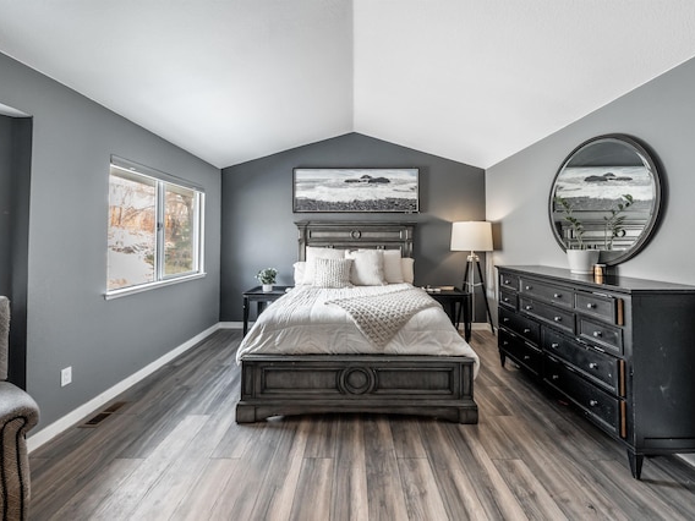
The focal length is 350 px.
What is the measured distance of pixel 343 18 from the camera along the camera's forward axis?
95.1 inches

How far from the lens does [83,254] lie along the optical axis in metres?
2.61

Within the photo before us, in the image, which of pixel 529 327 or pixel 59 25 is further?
pixel 529 327

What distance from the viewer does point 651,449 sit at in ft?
5.88

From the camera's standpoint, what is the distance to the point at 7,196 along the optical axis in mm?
2187

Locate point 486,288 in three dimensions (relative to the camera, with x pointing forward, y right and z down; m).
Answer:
(4.86, 1.98, 0.39)

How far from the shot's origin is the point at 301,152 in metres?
5.04

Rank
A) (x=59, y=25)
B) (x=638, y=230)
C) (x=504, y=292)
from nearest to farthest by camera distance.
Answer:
(x=59, y=25)
(x=638, y=230)
(x=504, y=292)

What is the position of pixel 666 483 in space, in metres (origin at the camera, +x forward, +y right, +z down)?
(1.76, 1.68, 1.17)

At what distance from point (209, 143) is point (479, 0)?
3.13m

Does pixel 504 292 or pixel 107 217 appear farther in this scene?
pixel 504 292

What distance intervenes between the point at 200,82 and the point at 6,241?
1.68 meters

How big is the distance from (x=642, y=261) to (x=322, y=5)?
2.73 metres

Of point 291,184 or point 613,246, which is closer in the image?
point 613,246

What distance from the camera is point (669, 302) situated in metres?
1.81

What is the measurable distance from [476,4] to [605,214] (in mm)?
1766

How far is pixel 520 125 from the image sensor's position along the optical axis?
3408 millimetres

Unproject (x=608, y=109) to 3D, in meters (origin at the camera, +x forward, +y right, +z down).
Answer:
(2.60, 2.01, -1.16)

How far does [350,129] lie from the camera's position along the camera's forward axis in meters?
4.86

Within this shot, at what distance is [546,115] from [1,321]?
4.03 meters

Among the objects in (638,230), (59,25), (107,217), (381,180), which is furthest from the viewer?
(381,180)

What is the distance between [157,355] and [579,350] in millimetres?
3720

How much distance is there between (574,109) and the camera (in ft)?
9.32
